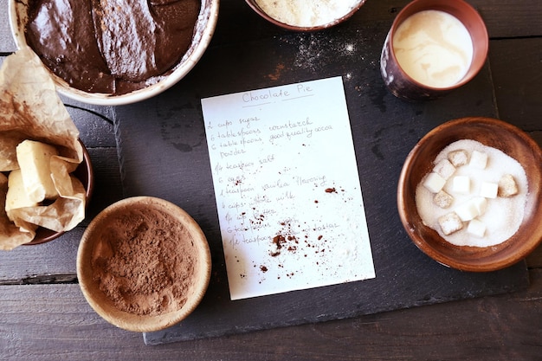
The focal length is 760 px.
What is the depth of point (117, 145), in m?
0.79
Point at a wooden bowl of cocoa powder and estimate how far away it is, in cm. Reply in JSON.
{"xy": [143, 264], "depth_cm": 76.2}
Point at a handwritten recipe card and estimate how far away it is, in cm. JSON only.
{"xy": [287, 188], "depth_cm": 78.8}
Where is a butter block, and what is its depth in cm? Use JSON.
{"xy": [36, 170], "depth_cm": 70.2}
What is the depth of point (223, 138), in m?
0.79
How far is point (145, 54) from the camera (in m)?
0.74
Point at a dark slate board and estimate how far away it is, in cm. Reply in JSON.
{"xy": [378, 156], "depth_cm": 79.1}
